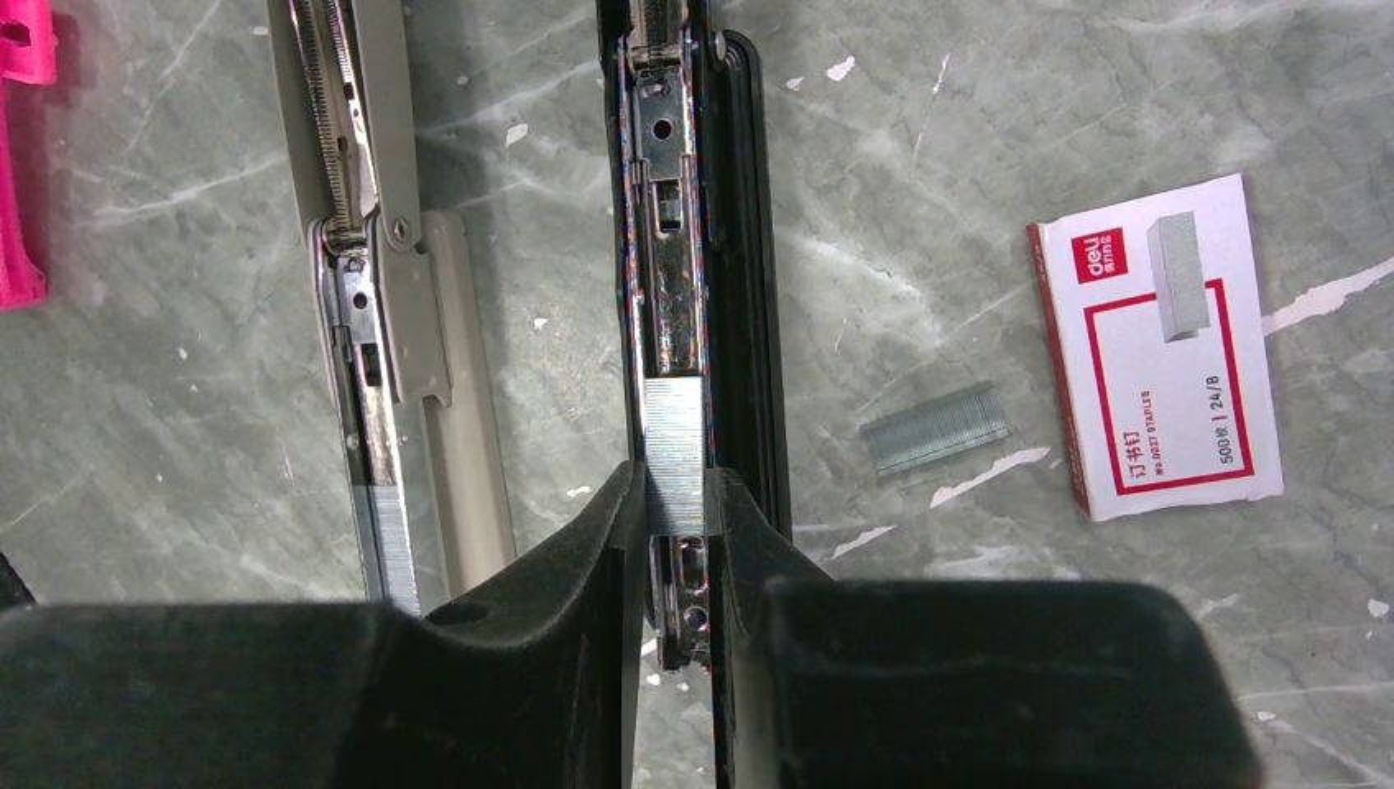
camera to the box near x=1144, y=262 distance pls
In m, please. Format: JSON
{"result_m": 0.15}
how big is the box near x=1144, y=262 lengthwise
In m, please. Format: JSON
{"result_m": 0.07}
